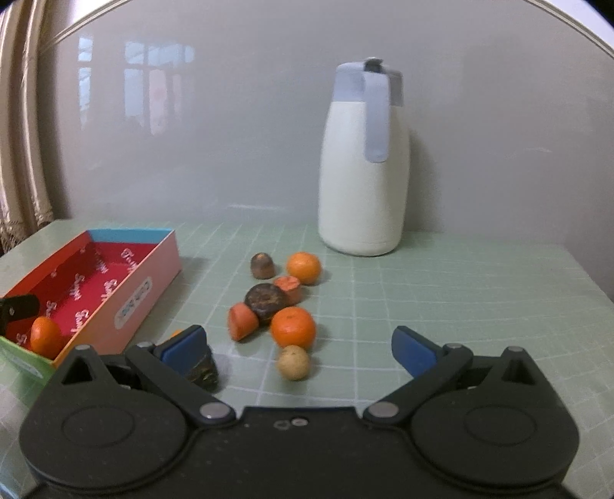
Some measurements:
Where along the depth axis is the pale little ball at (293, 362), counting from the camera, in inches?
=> 8.3
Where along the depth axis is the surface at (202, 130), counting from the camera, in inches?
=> 19.0
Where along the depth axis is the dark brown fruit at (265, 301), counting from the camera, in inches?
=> 10.9
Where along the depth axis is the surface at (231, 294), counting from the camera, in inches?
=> 12.8
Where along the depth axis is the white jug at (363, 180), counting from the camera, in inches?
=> 13.8
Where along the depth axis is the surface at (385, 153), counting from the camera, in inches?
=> 11.3
